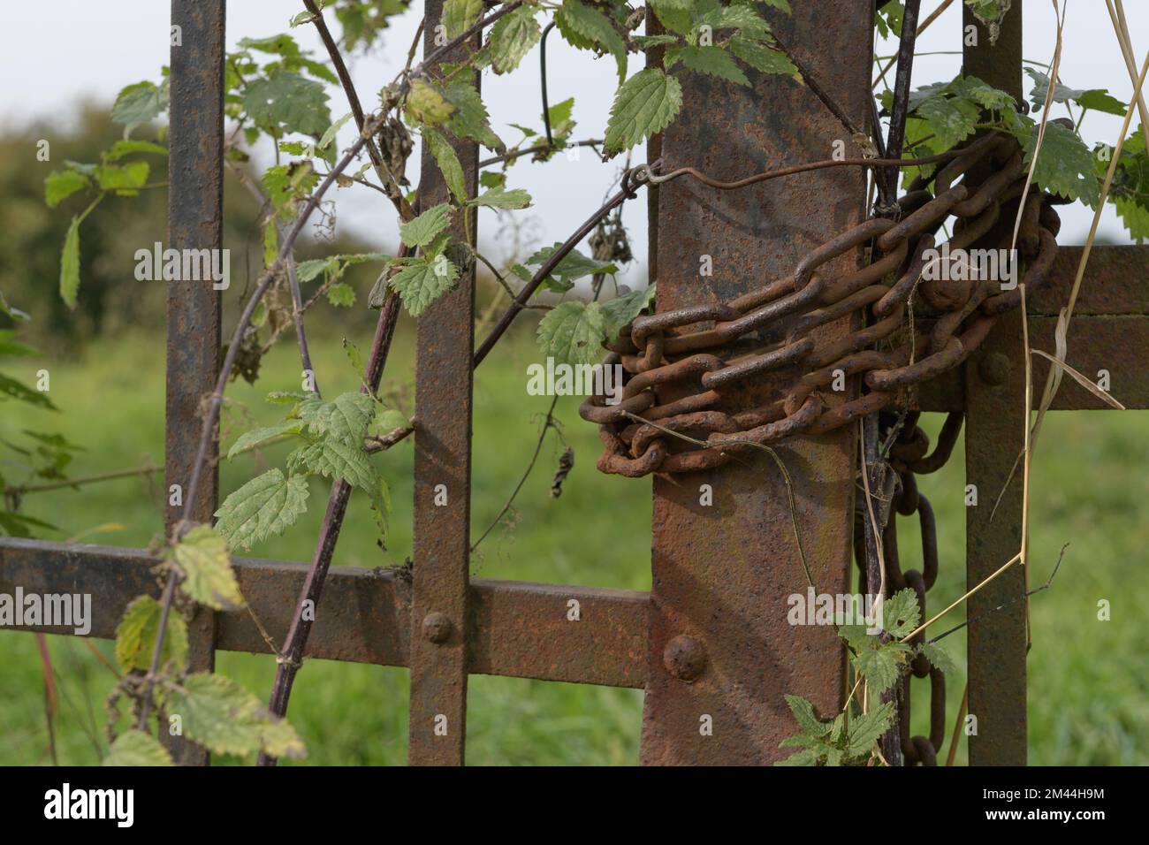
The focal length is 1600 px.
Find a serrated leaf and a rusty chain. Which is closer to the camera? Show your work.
Serrated leaf: at (230, 719), depth ≈ 95.7 cm
Rusty chain: at (810, 301), depth ≈ 108.5 cm
Depths: 95.7 < 108.5
Answer: serrated leaf
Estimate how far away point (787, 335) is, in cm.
111.5
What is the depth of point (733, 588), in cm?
115.3
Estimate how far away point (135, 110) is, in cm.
140.8
